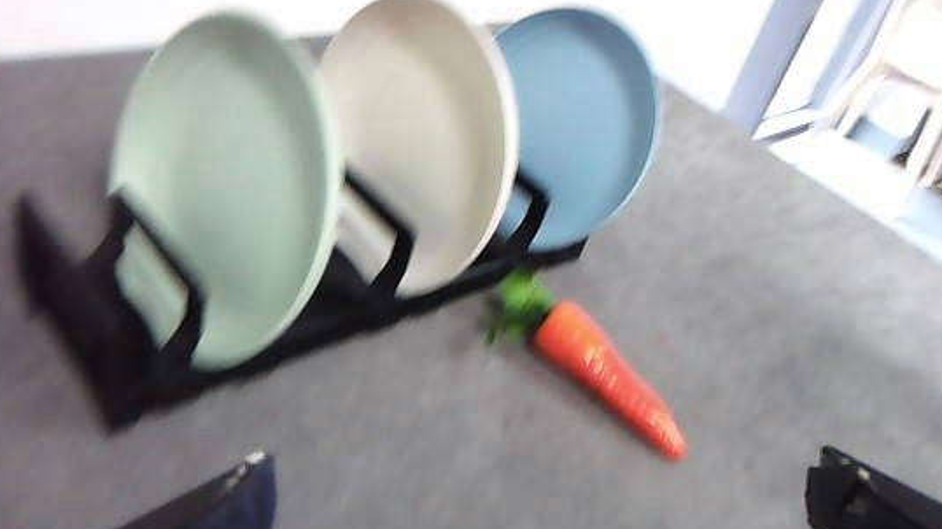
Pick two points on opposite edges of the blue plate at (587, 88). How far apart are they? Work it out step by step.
Physical span ≈ 18.2 cm
Edges: (567, 8), (604, 221)
Span in pixels = sqrt((604 - 567)^2 + (221 - 8)^2) = 216 px
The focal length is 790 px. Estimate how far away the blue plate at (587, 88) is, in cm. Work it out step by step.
Depth = focal length * physical span / span in pixels = 790 * 18.2 / 216 = 66.6 cm
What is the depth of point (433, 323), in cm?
58.8
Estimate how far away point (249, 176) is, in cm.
48.8
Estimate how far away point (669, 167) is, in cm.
90.0
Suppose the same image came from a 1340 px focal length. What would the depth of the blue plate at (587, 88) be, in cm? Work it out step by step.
Depth = focal length * physical span / span in pixels = 1340 * 18.2 / 216 = 112.9 cm
